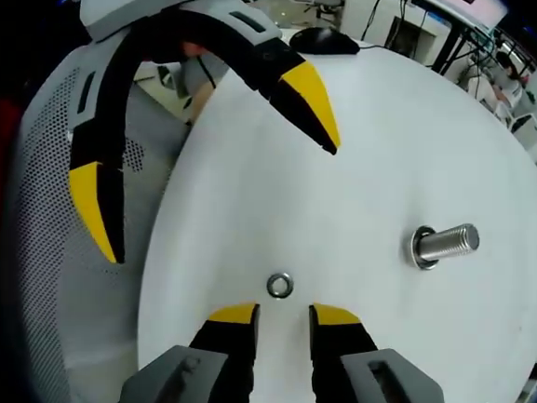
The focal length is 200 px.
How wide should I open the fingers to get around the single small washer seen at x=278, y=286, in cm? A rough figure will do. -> around 2cm
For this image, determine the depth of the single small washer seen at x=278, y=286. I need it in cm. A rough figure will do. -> around 14cm
